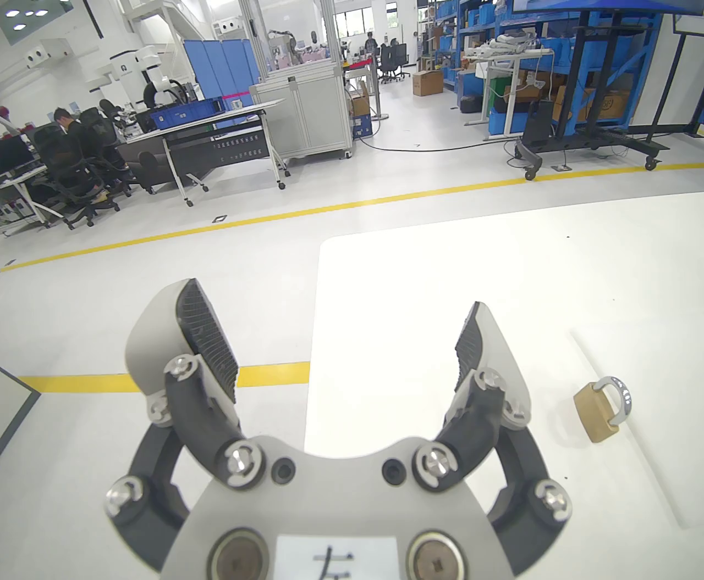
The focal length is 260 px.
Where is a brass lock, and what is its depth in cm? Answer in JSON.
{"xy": [593, 413], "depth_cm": 21.9}
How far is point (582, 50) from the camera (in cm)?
160.1
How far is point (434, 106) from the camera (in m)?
3.748
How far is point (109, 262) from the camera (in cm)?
216.3
